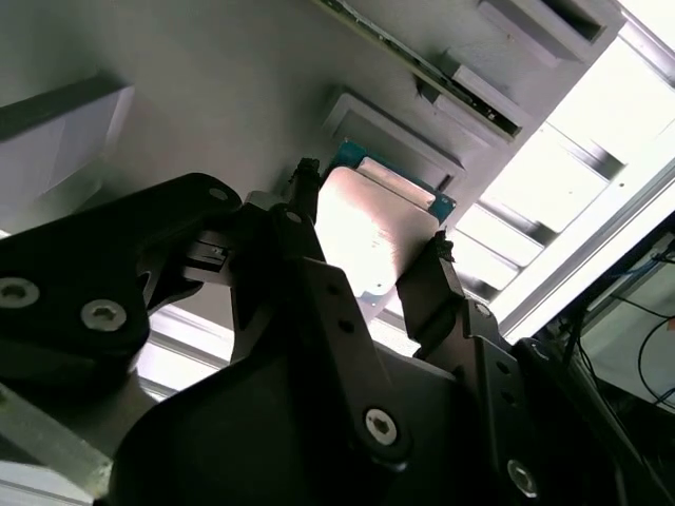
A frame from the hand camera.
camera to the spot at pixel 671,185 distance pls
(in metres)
0.185 metres
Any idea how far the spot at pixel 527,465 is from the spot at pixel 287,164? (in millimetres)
136 millimetres
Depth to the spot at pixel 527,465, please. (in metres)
0.069 metres
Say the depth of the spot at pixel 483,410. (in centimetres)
7.7 centimetres
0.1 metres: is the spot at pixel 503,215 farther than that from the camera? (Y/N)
Y
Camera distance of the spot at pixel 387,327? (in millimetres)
231 millimetres
